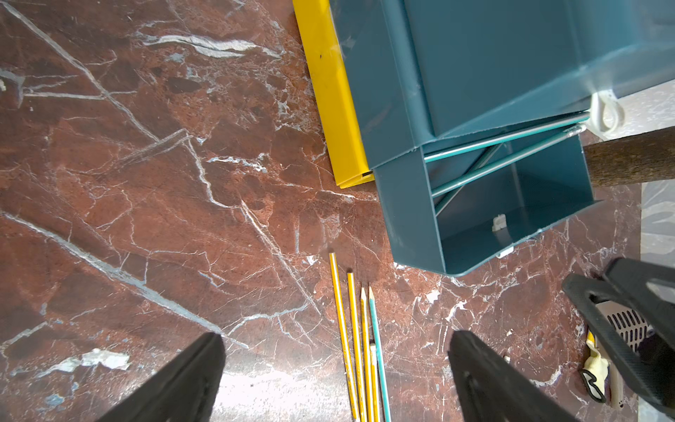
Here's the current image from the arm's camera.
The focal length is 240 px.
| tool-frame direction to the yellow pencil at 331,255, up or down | down |
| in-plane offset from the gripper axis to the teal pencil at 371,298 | right: 42 mm, down: 124 mm |
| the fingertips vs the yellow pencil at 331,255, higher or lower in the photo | lower |
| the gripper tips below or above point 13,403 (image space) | above |
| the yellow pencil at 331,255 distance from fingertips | 171 mm |
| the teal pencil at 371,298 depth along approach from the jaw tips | 142 mm |
